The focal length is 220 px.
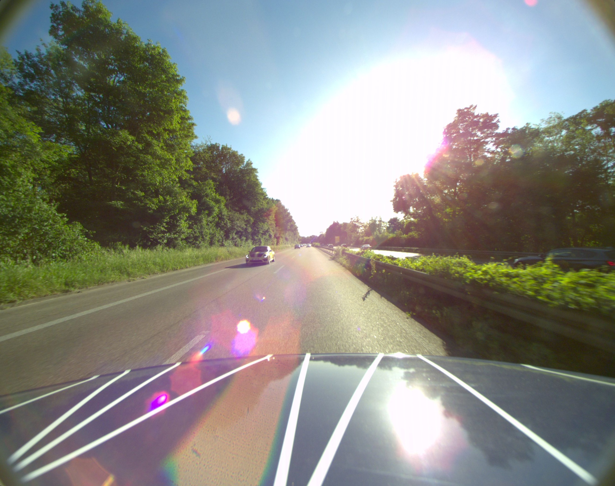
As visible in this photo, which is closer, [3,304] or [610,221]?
[3,304]

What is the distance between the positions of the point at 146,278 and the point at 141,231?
980cm

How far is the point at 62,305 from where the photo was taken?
6.61 metres

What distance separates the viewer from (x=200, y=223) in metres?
25.4

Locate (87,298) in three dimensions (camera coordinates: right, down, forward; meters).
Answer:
(-7.65, 1.83, 7.49)

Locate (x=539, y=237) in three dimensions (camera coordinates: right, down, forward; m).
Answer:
(18.67, -0.64, 17.45)

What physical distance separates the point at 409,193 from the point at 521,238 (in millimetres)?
15570

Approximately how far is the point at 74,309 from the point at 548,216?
27.8 meters

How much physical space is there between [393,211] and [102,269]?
36.9 m

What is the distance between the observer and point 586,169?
15742mm

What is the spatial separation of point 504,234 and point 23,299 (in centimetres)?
3040

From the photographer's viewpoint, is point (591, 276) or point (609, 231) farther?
point (609, 231)

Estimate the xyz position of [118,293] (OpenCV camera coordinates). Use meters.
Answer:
(-7.24, 1.83, 8.24)

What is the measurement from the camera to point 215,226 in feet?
97.7

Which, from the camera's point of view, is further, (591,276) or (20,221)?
(20,221)

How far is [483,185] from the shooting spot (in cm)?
2054

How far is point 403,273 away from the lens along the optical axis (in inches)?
247

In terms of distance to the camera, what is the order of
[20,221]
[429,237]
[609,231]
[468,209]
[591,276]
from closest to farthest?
1. [591,276]
2. [20,221]
3. [609,231]
4. [468,209]
5. [429,237]

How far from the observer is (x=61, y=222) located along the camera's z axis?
406 inches

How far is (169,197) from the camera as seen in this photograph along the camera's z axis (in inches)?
869

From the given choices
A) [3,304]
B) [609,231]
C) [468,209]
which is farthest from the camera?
[468,209]

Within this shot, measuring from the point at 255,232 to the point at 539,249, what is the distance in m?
43.8

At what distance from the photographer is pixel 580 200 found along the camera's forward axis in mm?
16649
